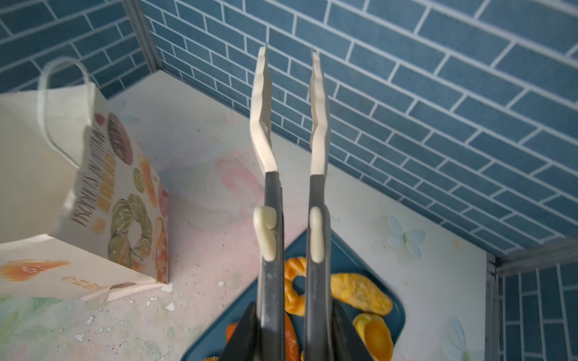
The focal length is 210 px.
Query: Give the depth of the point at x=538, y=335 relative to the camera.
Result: Roughly 16.7in from the viewpoint.
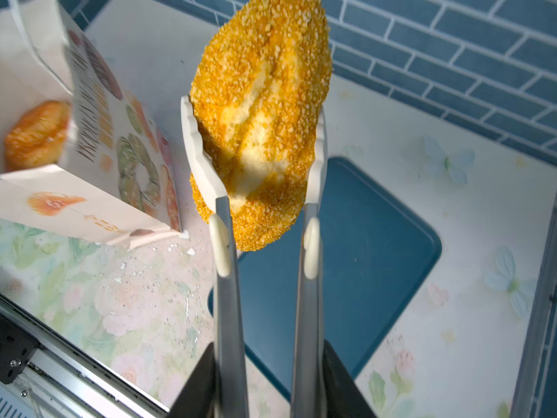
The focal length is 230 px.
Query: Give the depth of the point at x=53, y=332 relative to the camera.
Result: Roughly 16.0in from the viewpoint.
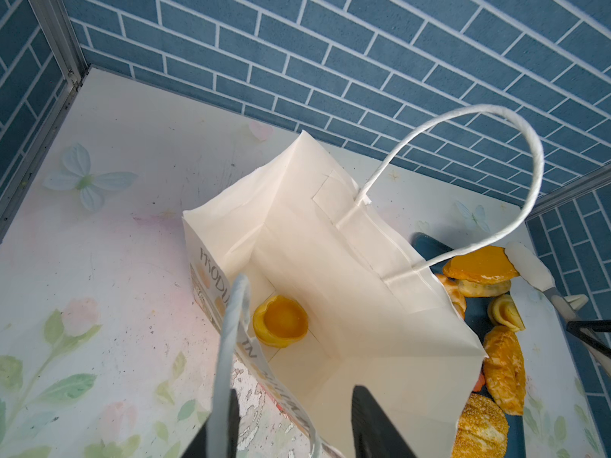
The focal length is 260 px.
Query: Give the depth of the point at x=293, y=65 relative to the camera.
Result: Roughly 19.7in from the viewpoint.
